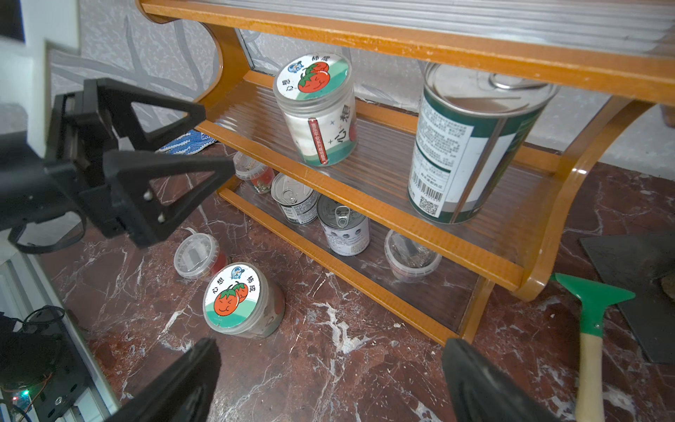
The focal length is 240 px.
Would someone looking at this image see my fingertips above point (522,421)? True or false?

true

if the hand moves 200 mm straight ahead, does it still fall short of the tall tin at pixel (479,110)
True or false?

false

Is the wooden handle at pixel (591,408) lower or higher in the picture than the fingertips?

lower

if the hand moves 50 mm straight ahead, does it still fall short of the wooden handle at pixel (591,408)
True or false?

true

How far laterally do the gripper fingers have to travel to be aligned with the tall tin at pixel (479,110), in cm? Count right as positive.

+8.4

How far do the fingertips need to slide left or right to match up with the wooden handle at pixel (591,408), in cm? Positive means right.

+27.3

